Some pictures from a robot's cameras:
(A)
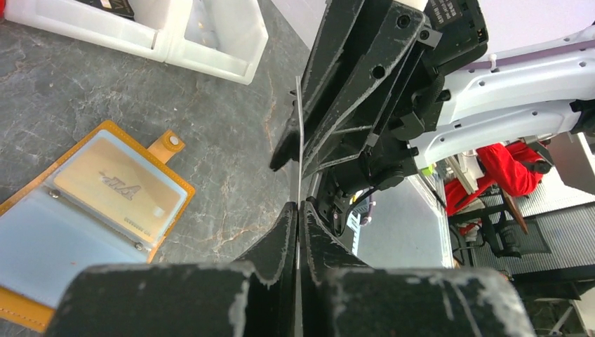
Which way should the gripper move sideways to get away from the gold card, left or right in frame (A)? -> right
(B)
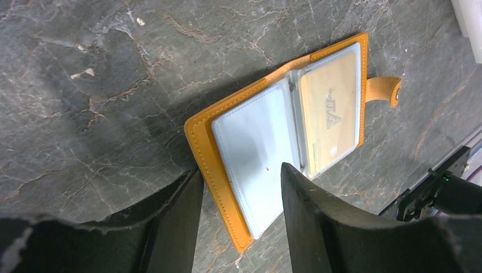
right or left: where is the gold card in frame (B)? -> right
